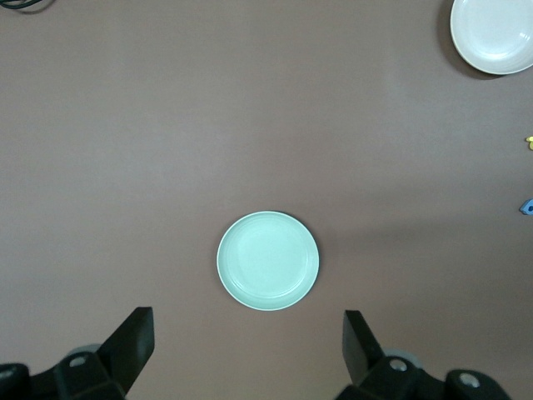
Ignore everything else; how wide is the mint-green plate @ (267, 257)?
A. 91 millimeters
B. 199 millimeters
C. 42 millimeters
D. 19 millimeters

B. 199 millimeters

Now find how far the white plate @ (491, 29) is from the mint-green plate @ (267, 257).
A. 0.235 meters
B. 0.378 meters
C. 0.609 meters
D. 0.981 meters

C. 0.609 meters

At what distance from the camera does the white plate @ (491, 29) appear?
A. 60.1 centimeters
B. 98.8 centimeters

A. 60.1 centimeters

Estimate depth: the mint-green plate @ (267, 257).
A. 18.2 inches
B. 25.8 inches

B. 25.8 inches

